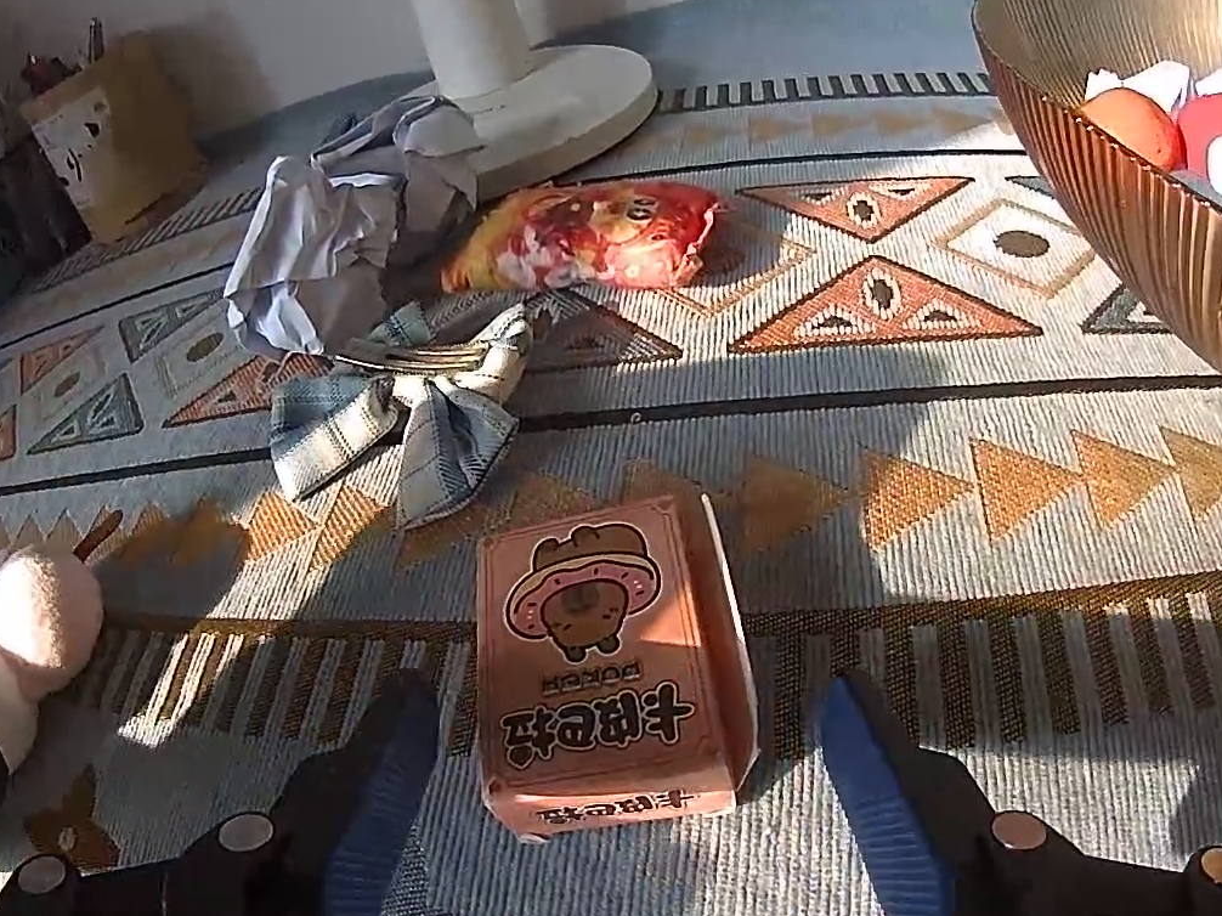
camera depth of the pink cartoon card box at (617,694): 11.9cm
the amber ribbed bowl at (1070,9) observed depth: 19.5cm
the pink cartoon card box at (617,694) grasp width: 4.6cm
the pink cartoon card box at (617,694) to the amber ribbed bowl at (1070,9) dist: 27.7cm
